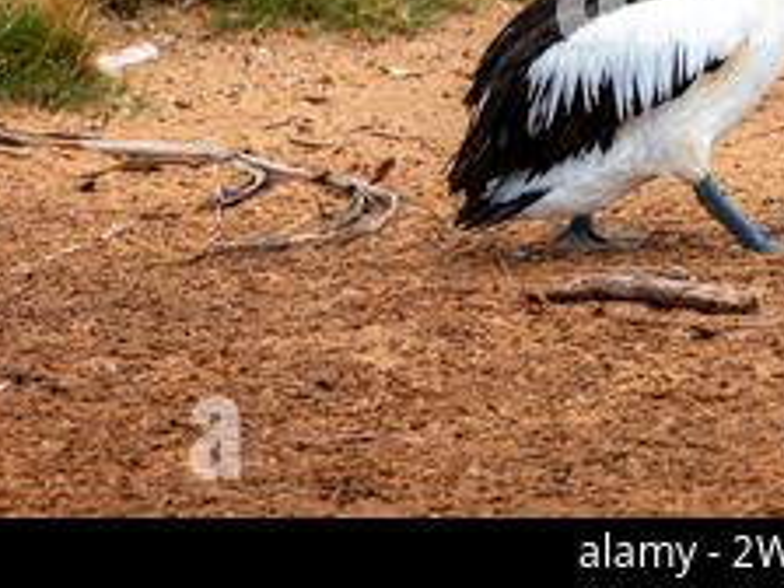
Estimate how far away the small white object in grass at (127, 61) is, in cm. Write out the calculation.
Opposite edges: (97, 69), (158, 48)
Real size ~ 15.5 cm
Apparent size = sqrt((158 - 97)**2 + (69 - 48)**2) = 65 px
Focal length ~ 6110 px
Distance = focal length * real size / apparent size = 6110 * 15.5 / 65 = 1457.0 cm
